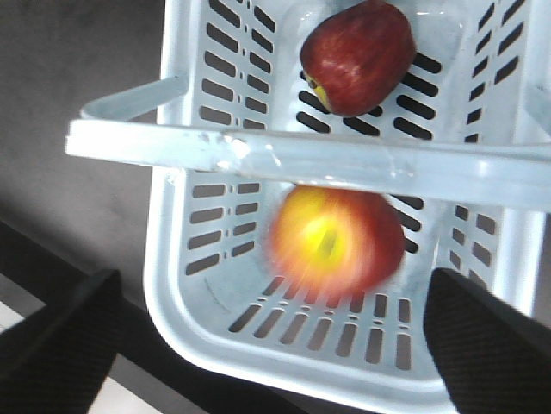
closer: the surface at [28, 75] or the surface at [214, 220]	The surface at [214, 220].
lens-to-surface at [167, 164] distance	14 centimetres.
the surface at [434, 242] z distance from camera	34 centimetres.
